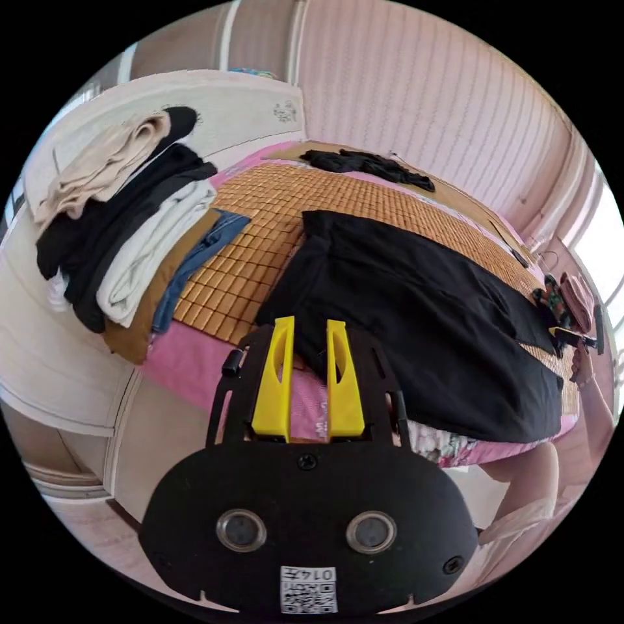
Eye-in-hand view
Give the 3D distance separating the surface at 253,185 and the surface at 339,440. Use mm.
Looks like 756 millimeters.

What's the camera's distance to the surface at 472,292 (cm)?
Its depth is about 38.3 centimeters.

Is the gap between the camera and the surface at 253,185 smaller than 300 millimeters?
No.

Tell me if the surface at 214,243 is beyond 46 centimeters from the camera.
No.

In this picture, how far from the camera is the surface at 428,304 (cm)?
Maybe 32.3 centimeters.

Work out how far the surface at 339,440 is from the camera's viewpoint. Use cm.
It's 6.2 centimeters away.

